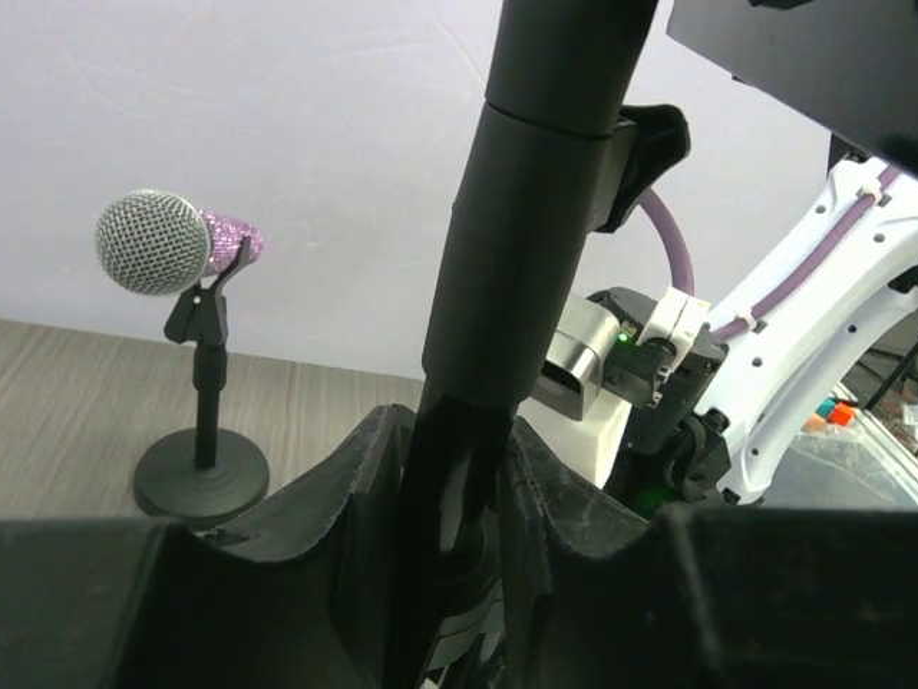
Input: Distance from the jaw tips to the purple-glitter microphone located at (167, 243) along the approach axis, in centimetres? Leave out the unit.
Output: 13.8
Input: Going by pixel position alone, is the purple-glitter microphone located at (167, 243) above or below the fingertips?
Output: above
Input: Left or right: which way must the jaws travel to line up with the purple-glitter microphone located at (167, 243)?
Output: left
